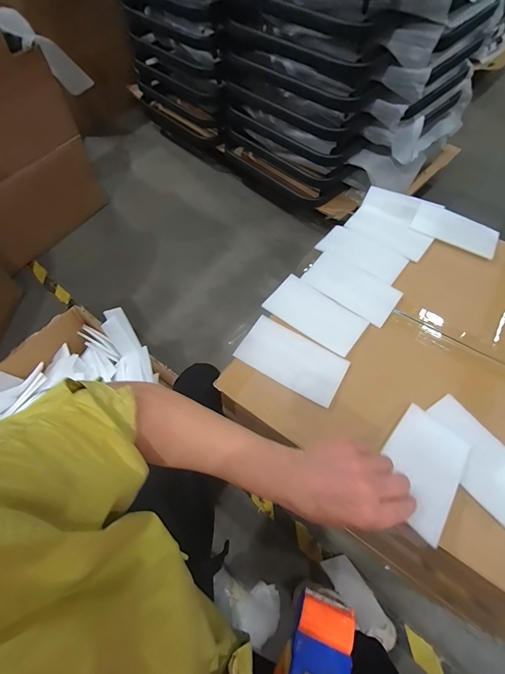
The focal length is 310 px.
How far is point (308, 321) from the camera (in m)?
0.464
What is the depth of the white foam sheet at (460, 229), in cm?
56.5
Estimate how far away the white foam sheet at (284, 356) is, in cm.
42.4
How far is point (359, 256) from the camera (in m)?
0.535
